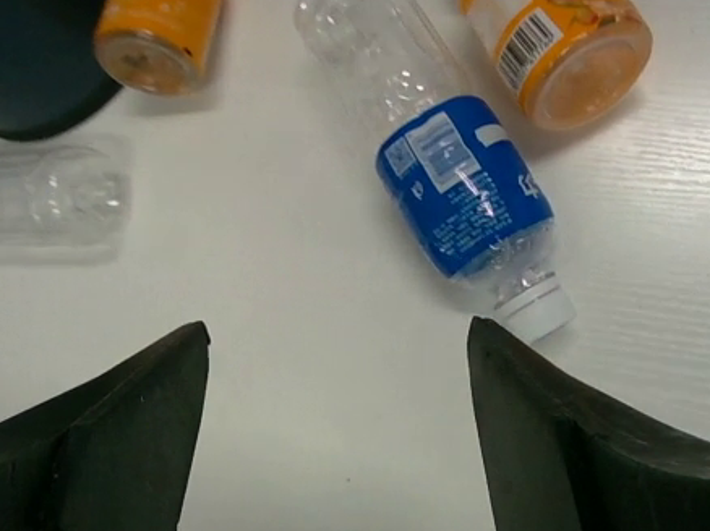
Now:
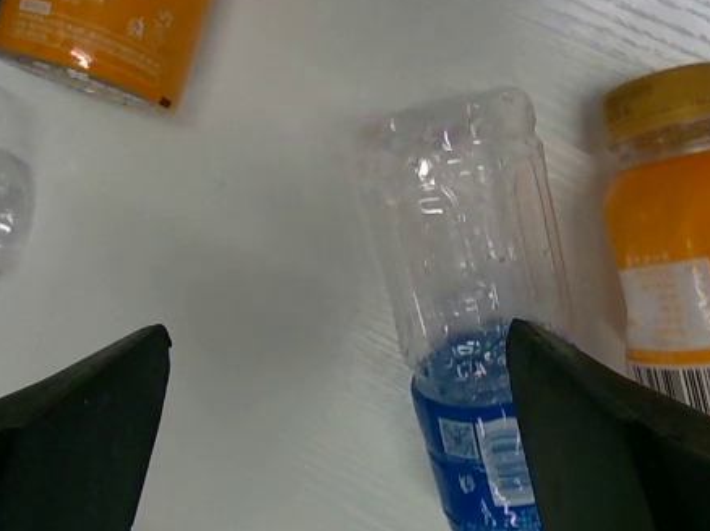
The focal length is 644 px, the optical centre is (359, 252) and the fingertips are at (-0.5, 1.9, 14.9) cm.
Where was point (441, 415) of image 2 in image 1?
[385, 148]
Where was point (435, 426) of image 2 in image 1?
[386, 163]
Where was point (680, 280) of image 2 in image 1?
out of view
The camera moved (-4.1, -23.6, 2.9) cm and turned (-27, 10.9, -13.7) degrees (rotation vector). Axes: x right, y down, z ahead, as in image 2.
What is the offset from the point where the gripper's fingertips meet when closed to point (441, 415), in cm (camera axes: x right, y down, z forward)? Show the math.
Match in image 1: (385, 148)
Lens distortion: small
Corrected for the turn = (385, 148) rotated by (27, -10.9, 13.7) degrees = (325, -223)
Parallax in y = -223 − 415 = -638 px
Pixels from centre = -223 − 252 = -475 px
Depth = (focal length × move down − pixels from centre × move ahead) / parallax = (644 × (-23.6) − (-475) × 2.9) / (-638) = (-15198.4 − (-1377.5)) / (-638) = -13820.9 / (-638) = 21.7 cm
Right of the camera = (x − centre x) × depth / focal length = (441 − 359) × 21.7 / 644 = 2.8 cm
Down from the camera = (y − centre y) × depth / focal length = (415 − 252) × 21.7 / 644 = 5.5 cm
Offset = (right, down, depth) − fingertips = (2.8, 5.5, 21.7) − (-0.5, 1.9, 14.9) = (3.3, 3.6, 6.8) cm
Between the fingers? no
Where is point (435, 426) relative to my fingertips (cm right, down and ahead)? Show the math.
Match in image 1: (386, 163)
Lens distortion: small
Corrected for the turn = (386, 163) rotated by (27, -10.9, 13.7) degrees = (321, -201)
Parallax in y = -201 − 426 = -627 px
Pixels from centre = -201 − 252 = -453 px
Depth = (focal length × move down − pixels from centre × move ahead) / parallax = (644 × (-23.6) − (-453) × 2.9) / (-627) = (-15198.4 − (-1313.7)) / (-627) = -13884.7 / (-627) = 22.1 cm
Right of the camera = (x − centre x) × depth / focal length = (435 − 359) × 22.1 / 644 = 2.6 cm
Down from the camera = (y − centre y) × depth / focal length = (426 − 252) × 22.1 / 644 = 6.0 cm
Offset = (right, down, depth) − fingertips = (2.6, 6.0, 22.1) − (-0.5, 1.9, 14.9) = (3.1, 4.1, 7.2) cm
Between the fingers? no
